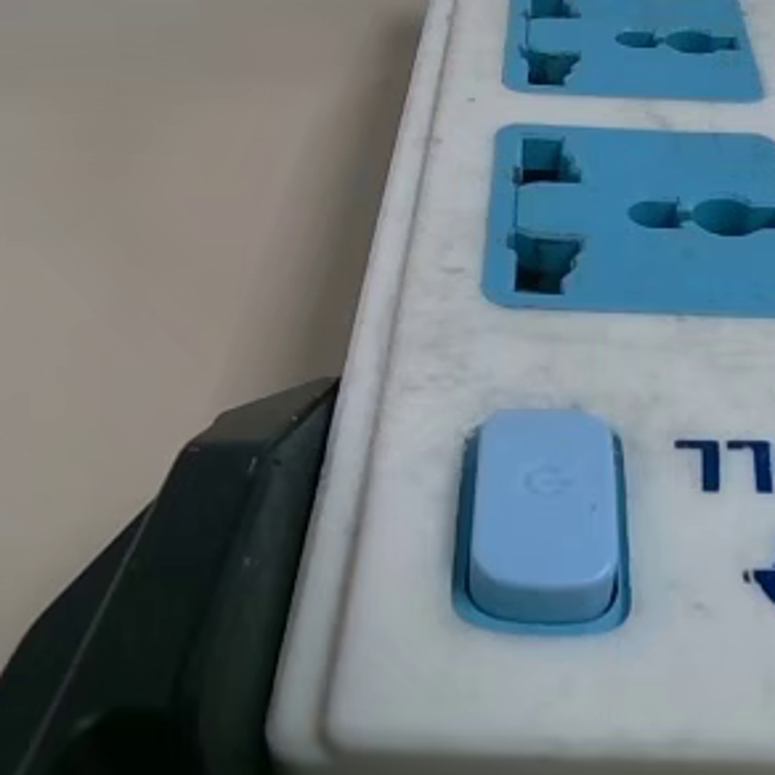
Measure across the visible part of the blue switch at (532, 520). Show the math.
Actual span ≈ 1.1 cm
Edges: (463, 520), (622, 520)
Apparent span = 622 − 463 = 159 px
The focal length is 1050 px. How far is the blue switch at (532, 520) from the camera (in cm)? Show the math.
Distance = focal length × actual span ÷ apparent span = 1050 × 1.1 ÷ 159 = 7.3 cm
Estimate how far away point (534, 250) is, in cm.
10.6
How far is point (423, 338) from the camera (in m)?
0.092
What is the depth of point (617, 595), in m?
0.075
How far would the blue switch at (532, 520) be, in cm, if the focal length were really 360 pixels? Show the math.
Distance = focal length × actual span ÷ apparent span = 360 × 1.1 ÷ 159 = 2.5 cm
